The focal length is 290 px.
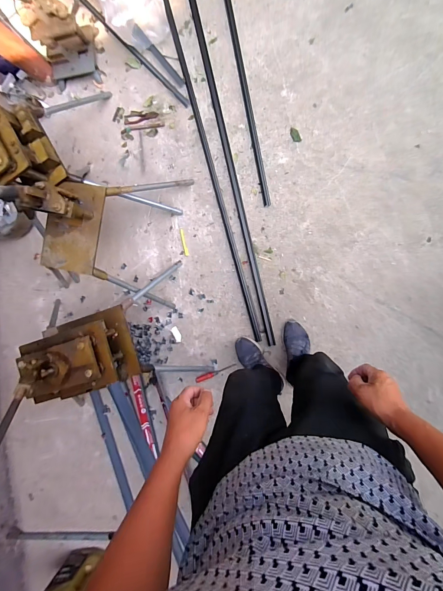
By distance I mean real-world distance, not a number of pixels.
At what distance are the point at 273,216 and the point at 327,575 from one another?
116.9 centimetres

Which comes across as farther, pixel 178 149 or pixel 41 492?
pixel 41 492

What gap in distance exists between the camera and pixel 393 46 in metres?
1.046

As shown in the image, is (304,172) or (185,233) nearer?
(304,172)

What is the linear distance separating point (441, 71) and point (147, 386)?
1.789m

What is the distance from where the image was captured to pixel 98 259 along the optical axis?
1.375m

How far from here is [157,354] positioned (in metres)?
1.415

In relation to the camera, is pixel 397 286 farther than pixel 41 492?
No

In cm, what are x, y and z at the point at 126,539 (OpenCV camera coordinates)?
(-11.1, 27.9, 38.1)

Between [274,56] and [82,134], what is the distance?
961 mm

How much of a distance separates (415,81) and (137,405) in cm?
178.5

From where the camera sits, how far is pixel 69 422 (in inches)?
58.49

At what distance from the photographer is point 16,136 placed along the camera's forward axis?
0.882m

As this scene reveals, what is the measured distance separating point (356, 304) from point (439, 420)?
55.1 centimetres

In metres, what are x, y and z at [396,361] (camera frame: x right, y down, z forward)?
(0.713, 0.258, 1.219)

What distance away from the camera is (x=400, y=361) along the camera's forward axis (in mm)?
1214

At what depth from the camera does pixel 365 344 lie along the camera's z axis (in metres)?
1.243

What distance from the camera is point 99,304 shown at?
1.424 m

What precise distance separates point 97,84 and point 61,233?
2.751 feet

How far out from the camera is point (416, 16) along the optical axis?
1.013 metres

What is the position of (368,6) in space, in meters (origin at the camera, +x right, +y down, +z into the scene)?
(0.590, -1.160, 1.039)
